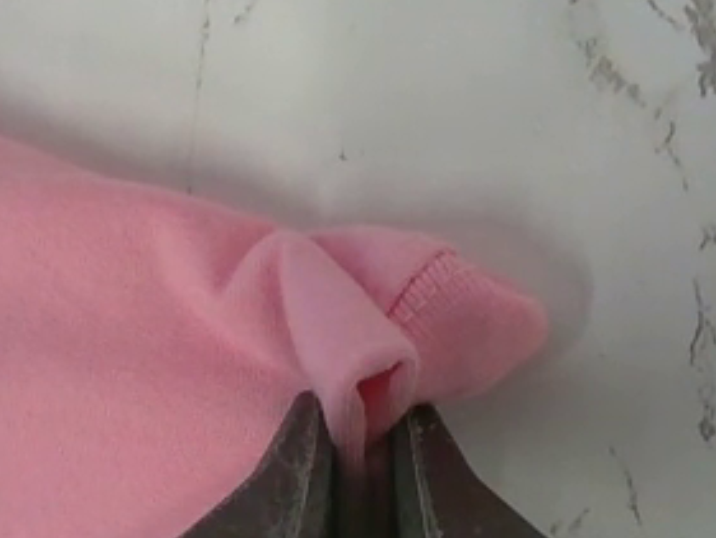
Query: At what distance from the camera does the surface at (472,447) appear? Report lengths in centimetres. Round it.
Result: About 15 centimetres.
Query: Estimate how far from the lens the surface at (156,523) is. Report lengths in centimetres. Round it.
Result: About 16 centimetres.
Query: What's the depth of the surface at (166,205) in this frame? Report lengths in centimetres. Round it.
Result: About 16 centimetres.
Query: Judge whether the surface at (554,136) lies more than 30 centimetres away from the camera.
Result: No.
